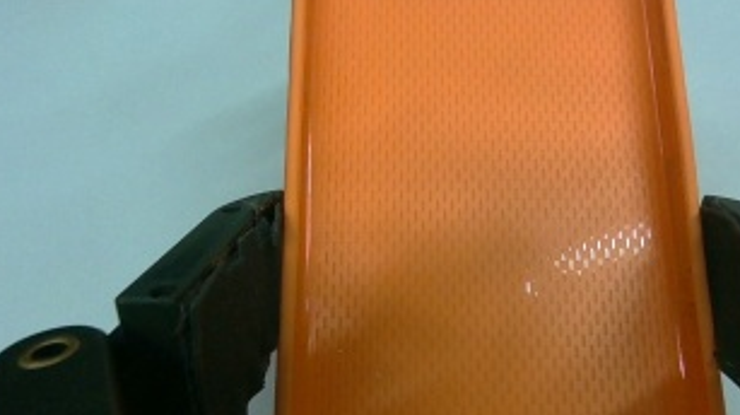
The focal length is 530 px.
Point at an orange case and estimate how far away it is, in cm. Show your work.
Pixel: (495, 363)
Endpoints: (288, 207), (695, 207)
Size in pixels = 695 - 288 = 407 px
True size ~ 6.7 cm
Distance = focal length * true size / size in pixels = 530 * 6.7 / 407 = 8.7 cm
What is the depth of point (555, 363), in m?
0.09
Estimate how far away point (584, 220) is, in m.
0.09
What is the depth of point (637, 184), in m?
0.09
